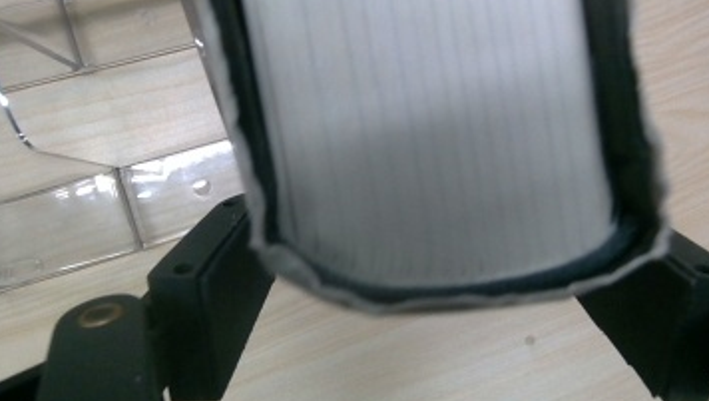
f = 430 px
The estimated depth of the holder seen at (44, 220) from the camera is 23.7 cm.
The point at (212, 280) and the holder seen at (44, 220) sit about 21.8 cm from each other.
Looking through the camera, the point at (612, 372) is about 27.5 cm away.
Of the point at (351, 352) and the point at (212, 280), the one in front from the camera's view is the point at (212, 280).
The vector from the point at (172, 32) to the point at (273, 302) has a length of 16.0 cm.
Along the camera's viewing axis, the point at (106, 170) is 24.0 cm out.
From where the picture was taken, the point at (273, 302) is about 25.1 cm away.
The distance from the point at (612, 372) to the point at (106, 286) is 31.1 cm.
